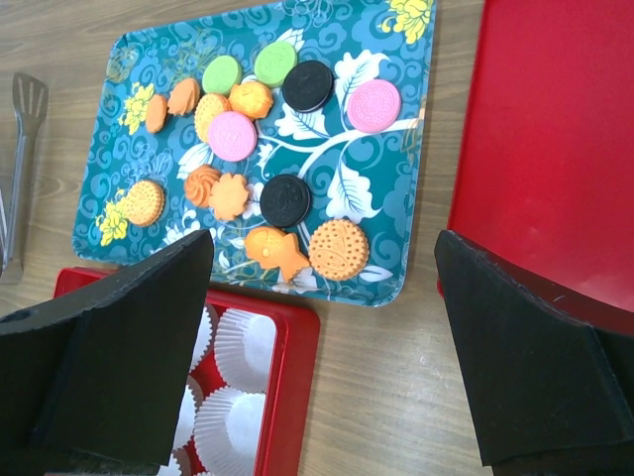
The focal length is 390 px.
1. Determine which of the dotted cookie at pixel [144, 203] and the orange cookie at pixel [338, 250] is farther from the gripper's fingertips and name it.
the dotted cookie
2. Does pushing the gripper 21 mm ahead make its fingertips overshoot the red box at pixel [295, 322]? True or false?
false
3. To put the orange cookie at pixel [338, 250] at the teal tray at pixel [360, 176], which way in the frame must it move? Answer with up or down.
up
4. Which vertical direction in the frame gets the red box at pixel [295, 322] over to the orange cookie at pixel [338, 250]?
up
5. Right or left — which way should the gripper go to back away from the teal tray at pixel [360, 176]?
left
6. From the camera's view, compared with the dotted cookie at pixel [144, 203], is the red box at pixel [295, 322] right or left?
right
